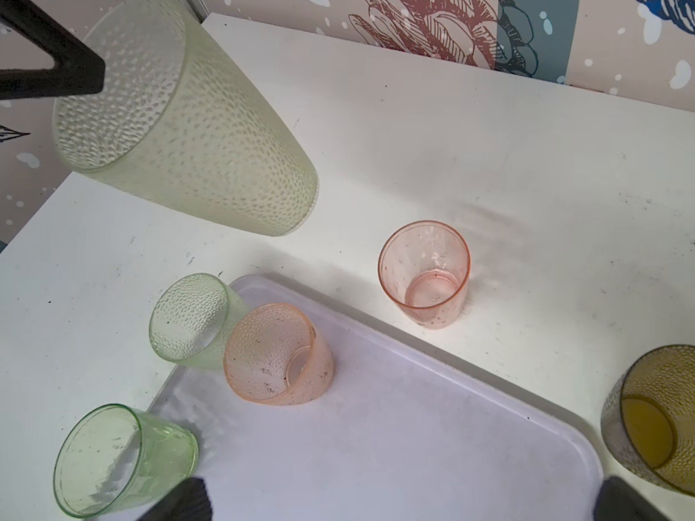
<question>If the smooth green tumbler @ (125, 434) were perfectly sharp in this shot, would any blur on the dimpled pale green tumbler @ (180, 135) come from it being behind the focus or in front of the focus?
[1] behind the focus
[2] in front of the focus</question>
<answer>[2]</answer>
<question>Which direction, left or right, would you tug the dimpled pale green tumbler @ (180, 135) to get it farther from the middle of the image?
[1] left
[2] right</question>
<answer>[1]</answer>
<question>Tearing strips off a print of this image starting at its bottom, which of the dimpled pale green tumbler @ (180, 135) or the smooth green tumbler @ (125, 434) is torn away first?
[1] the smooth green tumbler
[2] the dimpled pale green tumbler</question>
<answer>[1]</answer>
